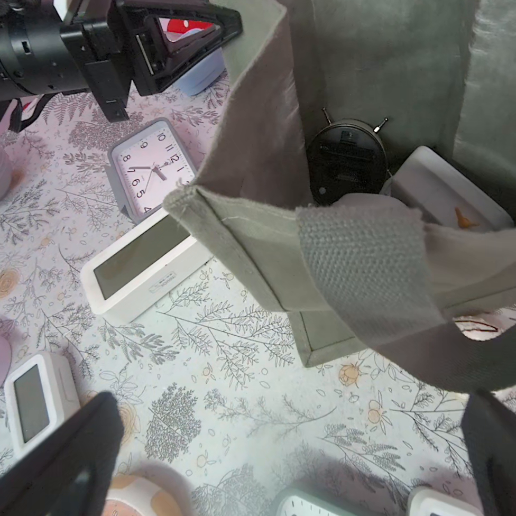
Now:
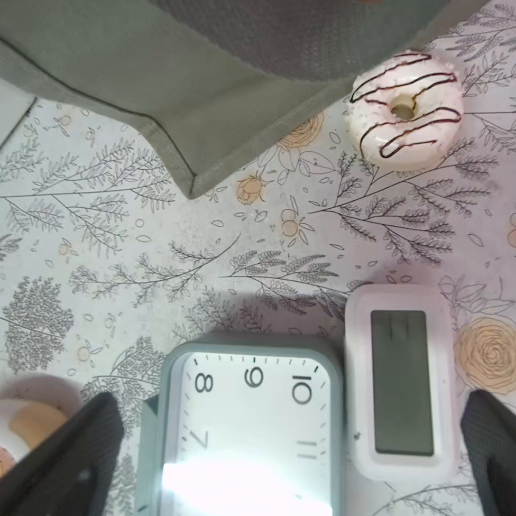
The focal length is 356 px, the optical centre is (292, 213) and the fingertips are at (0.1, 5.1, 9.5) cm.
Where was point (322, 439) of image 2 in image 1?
out of view
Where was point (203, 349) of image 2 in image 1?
[301, 495]
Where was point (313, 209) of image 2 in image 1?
[393, 407]
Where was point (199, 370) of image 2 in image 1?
[294, 512]
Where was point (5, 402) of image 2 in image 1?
[143, 480]
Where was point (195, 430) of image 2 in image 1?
out of view
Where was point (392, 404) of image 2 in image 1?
out of view
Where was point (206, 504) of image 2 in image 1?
out of view
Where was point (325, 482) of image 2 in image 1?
out of view
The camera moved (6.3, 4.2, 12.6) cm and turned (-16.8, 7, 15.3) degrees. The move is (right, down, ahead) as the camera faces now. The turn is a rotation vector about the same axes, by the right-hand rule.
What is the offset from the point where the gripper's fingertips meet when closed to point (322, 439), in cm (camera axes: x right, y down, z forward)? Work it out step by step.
Match in image 1: out of view, so can't triangulate
Estimated depth ≈ 18.6 cm
Right of the camera ≈ 1.5 cm
Down from the camera ≈ 11.0 cm
Offset = (right, down, depth) − fingertips = (1.5, 11.0, 18.6) − (0.1, 5.1, 9.5) = (1.4, 5.9, 9.1) cm
Would the fingertips close on that exact spot? no
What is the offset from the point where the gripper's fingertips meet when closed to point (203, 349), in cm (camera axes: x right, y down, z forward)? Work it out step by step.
Match in image 1: (301, 495)
Lens distortion: small
Corrected for the turn = (301, 495) rotated by (16.8, -7, -15.3) degrees = (309, 349)
Shift in x = 309 − 203 = 106 px
Pixels from centre = 309 − 292 = 17 px
Depth = (focal length × move right − pixels from centre × move ahead) ÷ shift = (356 × 6.3 − 17 × 12.6) ÷ 106 = (2242.8 − 214.2) ÷ 106 = 2028.6 ÷ 106 = 19.1 cm
Right of the camera ≈ -4.8 cm
Down from the camera ≈ 6.8 cm
Offset = (right, down, depth) − fingertips = (-4.8, 6.8, 19.1) − (0.1, 5.1, 9.5) = (-4.9, 1.7, 9.6) cm
Would the fingertips close on that exact spot? no
